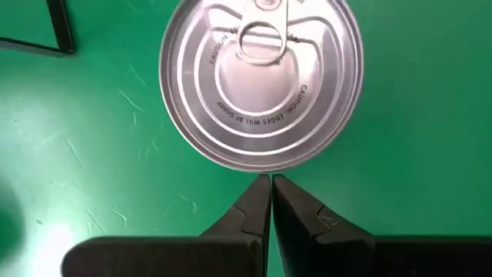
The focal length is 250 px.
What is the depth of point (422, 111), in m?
0.125
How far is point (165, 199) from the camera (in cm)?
15.8
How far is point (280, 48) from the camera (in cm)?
11.5
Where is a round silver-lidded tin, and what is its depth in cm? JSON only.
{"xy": [261, 81], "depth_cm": 11.6}
